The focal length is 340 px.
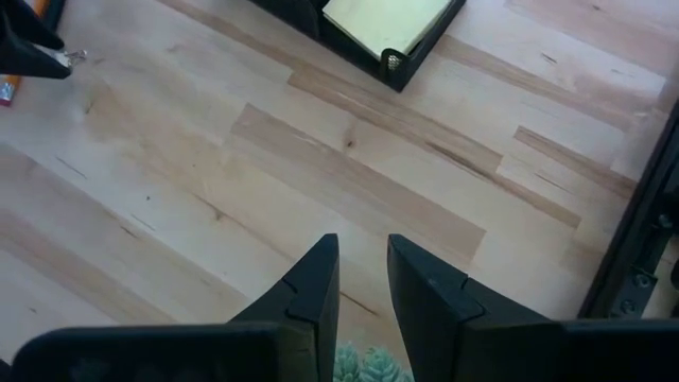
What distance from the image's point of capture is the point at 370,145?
280 millimetres

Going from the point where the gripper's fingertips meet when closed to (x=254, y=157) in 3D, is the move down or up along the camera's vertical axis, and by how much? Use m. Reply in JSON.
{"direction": "up", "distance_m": 0.045}

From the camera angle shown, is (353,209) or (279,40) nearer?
(353,209)

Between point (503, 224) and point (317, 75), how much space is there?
0.626 feet

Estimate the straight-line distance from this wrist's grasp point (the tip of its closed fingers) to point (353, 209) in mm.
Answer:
163

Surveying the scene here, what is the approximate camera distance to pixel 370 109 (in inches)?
11.21

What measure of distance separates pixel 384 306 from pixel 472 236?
0.085 metres

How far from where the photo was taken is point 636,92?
0.272 meters

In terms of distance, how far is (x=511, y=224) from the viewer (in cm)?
26.2

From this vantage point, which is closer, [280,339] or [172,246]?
[280,339]

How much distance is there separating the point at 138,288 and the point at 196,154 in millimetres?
117

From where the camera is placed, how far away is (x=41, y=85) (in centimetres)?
31.0

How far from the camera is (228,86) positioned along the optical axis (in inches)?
11.68

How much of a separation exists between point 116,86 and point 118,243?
139 millimetres

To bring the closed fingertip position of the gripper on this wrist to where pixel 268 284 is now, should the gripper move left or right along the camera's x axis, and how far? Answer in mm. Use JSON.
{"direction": "left", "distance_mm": 64}

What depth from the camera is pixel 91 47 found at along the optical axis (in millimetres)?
312

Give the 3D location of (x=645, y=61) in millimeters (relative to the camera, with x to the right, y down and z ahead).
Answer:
(248, -104, 275)

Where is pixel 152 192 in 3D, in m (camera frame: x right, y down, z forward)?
(-0.154, 0.002, 0.286)

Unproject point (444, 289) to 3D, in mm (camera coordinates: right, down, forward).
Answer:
(22, 20, 71)

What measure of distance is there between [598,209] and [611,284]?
0.191ft

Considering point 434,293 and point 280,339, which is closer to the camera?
point 280,339

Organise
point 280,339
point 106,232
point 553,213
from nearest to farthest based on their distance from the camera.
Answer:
point 280,339, point 553,213, point 106,232

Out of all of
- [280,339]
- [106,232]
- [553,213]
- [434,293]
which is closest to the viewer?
[280,339]

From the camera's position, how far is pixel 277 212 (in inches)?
10.87

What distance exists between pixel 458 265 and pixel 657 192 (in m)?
0.138

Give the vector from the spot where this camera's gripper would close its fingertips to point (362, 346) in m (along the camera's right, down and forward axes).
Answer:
(0.008, 0.097, 0.146)

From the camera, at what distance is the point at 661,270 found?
24.8cm
